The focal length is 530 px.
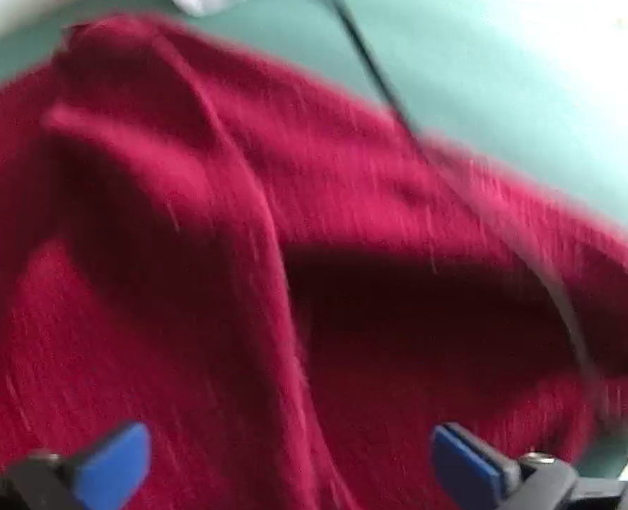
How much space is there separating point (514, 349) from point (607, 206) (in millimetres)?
140

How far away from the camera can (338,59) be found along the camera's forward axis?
0.42 m

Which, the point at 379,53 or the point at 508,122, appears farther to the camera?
the point at 379,53

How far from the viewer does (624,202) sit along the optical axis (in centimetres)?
28.5

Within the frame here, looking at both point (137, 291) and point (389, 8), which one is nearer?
point (137, 291)

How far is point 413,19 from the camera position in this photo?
0.47 meters

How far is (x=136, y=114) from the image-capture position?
0.35 m

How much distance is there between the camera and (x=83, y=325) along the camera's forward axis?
231 mm

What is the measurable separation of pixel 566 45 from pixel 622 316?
33.8 centimetres

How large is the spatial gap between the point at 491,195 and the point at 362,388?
111 millimetres

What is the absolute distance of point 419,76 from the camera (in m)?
0.39

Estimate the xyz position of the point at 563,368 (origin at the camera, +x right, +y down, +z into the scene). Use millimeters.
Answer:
(99, 43, 192)

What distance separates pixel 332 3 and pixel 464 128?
25.4 centimetres

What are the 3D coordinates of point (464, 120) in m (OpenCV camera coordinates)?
(0.102, -0.092, 0.347)

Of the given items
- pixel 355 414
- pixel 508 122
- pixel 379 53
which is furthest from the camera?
pixel 379 53

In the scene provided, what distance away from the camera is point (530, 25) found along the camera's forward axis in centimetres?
46.5

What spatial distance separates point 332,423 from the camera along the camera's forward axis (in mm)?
196

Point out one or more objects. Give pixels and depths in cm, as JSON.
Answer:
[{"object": "red sweater", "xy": [248, 284], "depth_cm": 21.4}, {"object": "green table cover", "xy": [525, 101], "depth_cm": 36.2}]
